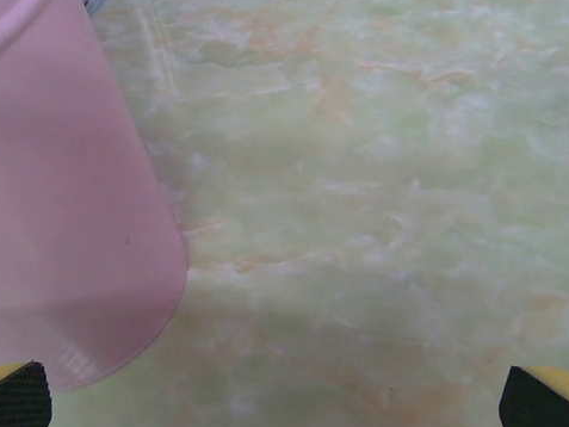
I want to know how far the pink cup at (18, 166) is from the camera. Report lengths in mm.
Roughly 110 mm.
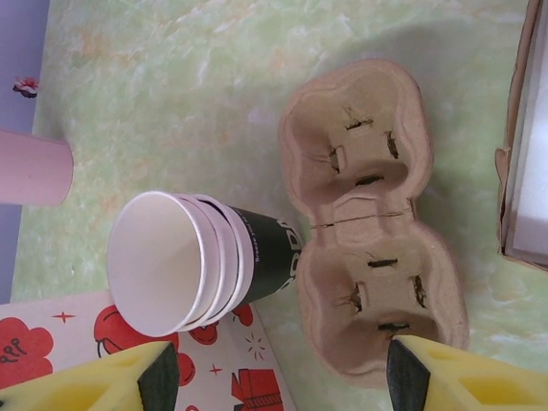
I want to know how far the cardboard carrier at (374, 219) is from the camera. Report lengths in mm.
Roughly 238 mm.
